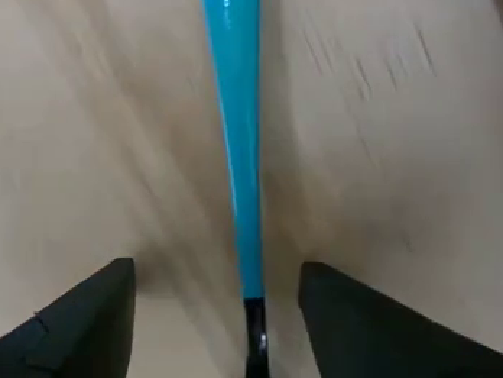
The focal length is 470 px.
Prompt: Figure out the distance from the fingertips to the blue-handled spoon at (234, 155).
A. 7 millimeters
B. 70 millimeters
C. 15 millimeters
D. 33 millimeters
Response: D.

